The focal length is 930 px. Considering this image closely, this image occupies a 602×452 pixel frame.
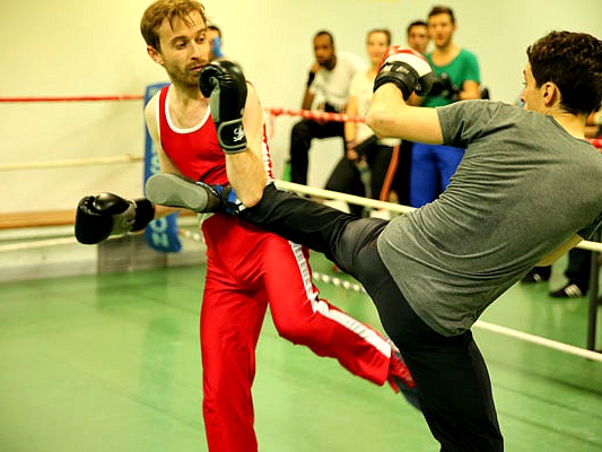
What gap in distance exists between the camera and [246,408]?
2387 millimetres

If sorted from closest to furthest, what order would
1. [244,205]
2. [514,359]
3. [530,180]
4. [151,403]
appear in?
[530,180] < [244,205] < [151,403] < [514,359]

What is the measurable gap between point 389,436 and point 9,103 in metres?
3.62

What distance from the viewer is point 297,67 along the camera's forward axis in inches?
275

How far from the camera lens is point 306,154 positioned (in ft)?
21.2

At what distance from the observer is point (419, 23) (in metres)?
5.76

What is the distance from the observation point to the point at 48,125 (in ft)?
19.4

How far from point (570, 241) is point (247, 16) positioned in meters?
5.00

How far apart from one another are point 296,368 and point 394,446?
899mm

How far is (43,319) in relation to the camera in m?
4.62

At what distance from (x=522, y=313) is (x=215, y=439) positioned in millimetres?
2855

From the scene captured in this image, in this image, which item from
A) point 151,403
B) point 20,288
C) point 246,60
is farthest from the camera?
point 246,60

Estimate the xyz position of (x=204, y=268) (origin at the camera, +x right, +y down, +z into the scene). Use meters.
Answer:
(-0.61, 0.27, 5.86)

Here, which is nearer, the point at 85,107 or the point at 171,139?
the point at 171,139

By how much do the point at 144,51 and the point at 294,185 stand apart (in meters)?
2.84

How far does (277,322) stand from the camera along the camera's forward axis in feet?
7.74

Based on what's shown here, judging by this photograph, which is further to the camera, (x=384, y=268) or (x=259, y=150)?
(x=259, y=150)

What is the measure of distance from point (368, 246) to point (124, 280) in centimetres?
367

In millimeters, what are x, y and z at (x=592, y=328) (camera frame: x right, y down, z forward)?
(1275, 447, 4029)

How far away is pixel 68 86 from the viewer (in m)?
5.93

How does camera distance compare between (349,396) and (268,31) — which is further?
(268,31)

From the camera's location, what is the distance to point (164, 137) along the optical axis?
258 cm

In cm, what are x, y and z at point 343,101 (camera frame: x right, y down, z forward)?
(30, -86, 639)
